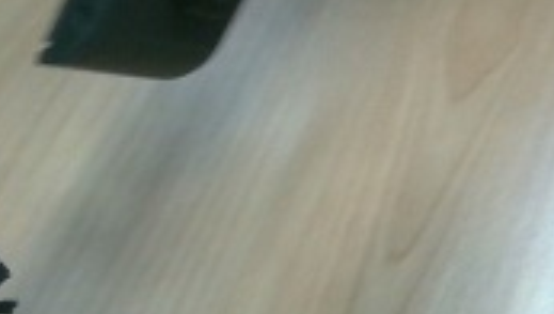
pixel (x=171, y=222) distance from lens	0.219 meters.
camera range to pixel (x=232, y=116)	0.233 meters.
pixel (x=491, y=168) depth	0.220 meters.
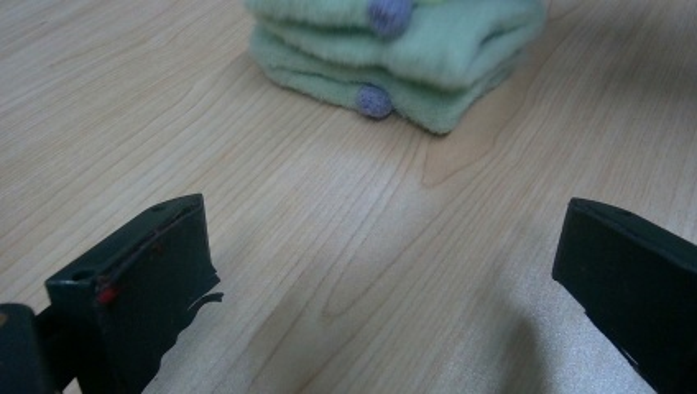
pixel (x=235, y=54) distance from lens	0.195 meters.
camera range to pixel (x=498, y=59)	0.137 meters.
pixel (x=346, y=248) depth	0.122 meters.
